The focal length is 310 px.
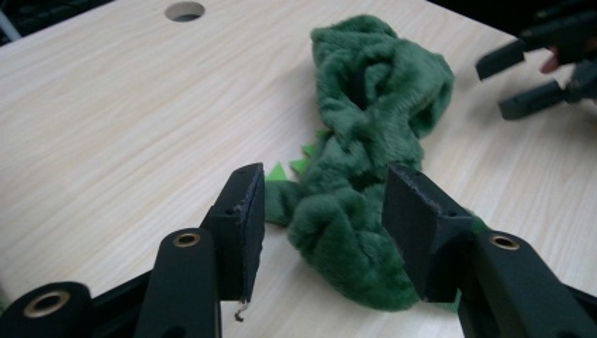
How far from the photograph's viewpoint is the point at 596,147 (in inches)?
11.59

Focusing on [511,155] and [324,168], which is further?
[511,155]

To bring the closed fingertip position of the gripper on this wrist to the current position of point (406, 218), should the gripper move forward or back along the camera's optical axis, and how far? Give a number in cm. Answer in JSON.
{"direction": "back", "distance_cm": 2.6}

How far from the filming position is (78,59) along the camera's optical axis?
1.078ft

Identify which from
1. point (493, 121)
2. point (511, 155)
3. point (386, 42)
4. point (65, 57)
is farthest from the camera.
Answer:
point (65, 57)

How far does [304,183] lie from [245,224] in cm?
15.5

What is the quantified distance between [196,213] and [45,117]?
182 mm

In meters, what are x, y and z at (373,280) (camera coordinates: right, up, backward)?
(0.044, -0.066, -0.180)

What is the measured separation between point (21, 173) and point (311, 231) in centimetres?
24.5

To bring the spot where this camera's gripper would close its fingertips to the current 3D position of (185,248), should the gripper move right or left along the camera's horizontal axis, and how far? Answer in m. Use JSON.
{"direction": "left", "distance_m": 0.034}

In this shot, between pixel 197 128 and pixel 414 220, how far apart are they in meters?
0.241

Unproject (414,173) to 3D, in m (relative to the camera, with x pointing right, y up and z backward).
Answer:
(0.036, -0.001, -0.095)

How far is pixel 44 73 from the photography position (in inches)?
12.34

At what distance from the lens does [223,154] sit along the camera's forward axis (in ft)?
0.878

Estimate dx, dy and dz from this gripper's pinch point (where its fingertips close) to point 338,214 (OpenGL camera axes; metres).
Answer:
(0.013, -0.018, -0.058)

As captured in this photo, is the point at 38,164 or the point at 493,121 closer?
the point at 38,164

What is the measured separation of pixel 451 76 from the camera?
0.259 m

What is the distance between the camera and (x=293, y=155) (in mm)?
270

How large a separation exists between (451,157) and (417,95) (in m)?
0.078

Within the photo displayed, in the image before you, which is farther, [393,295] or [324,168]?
[324,168]

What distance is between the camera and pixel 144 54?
13.34 inches

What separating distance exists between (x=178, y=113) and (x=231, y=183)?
9.07 inches

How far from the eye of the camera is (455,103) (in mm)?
319

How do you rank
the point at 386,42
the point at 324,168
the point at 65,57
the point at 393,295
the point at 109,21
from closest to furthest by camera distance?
the point at 393,295 < the point at 324,168 < the point at 386,42 < the point at 65,57 < the point at 109,21

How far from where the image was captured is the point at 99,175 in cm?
25.0

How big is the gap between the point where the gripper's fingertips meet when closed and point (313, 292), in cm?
12.1

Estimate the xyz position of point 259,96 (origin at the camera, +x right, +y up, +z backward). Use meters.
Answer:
(-0.039, 0.074, -0.309)
